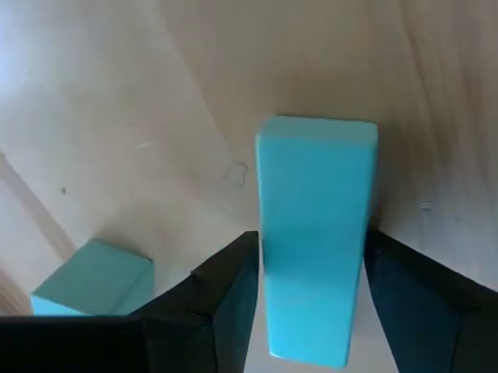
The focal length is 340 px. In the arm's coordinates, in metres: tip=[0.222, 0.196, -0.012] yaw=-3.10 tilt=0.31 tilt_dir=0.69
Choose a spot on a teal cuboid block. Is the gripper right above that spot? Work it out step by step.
Teal cuboid block: pixel (101, 285)
Spot straight below the gripper: (317, 248)
Error right in the image ≈ -0.073 m
Error up in the image ≈ -0.017 m
Image right, in the arm's axes = (cos(yaw), sin(yaw)) = (cos(-3.10), sin(-3.10)) = (-0.999, -0.042)
Image up, in the arm's axes = (-sin(yaw), cos(yaw)) = (0.042, -0.999)
Move = error right × image right + error up × image up = -0.073 × (-0.999, -0.042) + (-0.017) × (0.042, -0.999) = (0.072, 0.020) m
New position = tip + move = (0.222, 0.196) + (0.072, 0.020) = (0.294, 0.216) m
Distance to move = √(0.072² + 0.020²) = 0.075 m
Lined up (within 0.02 m)? 0.075 ≥ 0.02, so no
